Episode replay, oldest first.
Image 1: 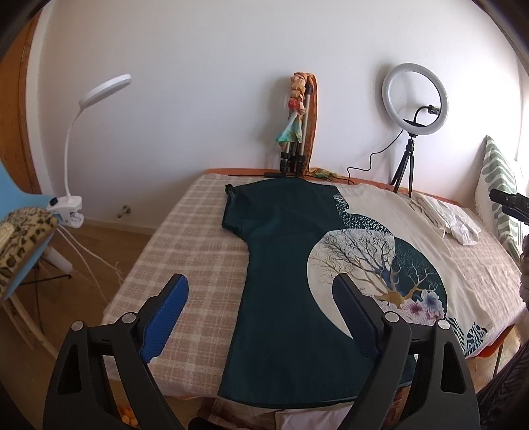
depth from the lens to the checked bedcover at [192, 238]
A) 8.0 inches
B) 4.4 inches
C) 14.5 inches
C

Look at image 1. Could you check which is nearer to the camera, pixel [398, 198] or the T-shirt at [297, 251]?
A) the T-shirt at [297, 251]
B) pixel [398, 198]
A

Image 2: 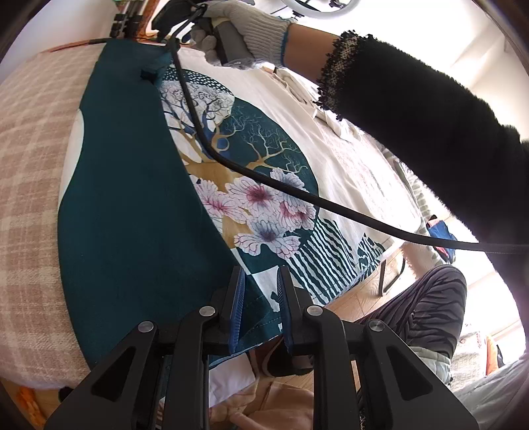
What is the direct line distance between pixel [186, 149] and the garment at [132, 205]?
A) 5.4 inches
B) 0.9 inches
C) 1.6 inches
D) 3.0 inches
D

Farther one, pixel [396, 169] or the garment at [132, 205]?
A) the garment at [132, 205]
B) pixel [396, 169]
B

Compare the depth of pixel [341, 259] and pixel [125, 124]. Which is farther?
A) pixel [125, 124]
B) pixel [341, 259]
B

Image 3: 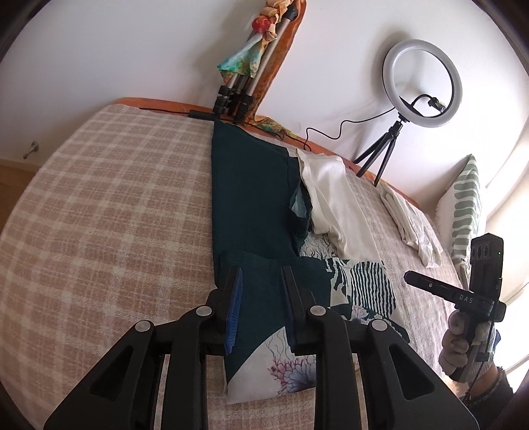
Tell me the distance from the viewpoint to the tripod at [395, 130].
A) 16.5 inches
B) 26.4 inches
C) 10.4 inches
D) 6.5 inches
A

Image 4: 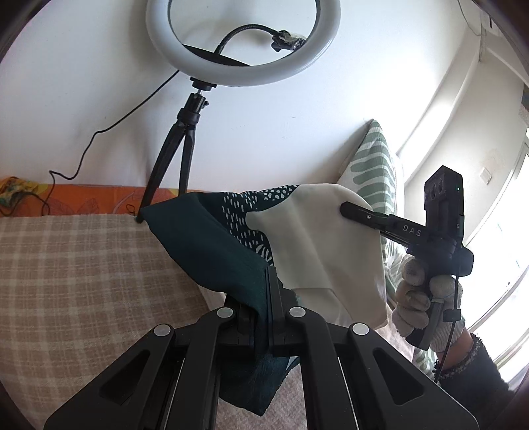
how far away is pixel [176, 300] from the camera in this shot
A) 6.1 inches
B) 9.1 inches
B

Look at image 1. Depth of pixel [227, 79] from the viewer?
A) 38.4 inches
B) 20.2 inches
B

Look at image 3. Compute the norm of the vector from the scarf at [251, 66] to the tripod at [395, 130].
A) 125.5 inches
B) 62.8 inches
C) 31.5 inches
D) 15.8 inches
D

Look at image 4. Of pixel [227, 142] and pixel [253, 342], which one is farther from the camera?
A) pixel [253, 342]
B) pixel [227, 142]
B

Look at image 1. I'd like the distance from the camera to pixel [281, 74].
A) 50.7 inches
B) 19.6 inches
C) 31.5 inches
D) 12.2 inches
B

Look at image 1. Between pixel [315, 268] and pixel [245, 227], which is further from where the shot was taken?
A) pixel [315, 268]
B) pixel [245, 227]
B

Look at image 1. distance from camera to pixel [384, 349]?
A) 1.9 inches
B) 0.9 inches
A

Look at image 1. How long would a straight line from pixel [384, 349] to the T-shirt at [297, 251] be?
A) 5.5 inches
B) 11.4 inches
B

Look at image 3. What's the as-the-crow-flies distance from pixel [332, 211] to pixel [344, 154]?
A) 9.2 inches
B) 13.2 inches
B

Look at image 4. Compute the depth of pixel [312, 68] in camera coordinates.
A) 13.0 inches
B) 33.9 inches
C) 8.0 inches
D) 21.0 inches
A

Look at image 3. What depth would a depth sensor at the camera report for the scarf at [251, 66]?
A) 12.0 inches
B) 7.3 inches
A

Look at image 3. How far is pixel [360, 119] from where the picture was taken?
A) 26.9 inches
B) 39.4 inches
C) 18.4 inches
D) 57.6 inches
C

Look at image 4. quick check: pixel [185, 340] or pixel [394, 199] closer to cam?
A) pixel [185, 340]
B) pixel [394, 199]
A

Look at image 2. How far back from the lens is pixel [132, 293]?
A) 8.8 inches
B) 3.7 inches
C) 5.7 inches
B

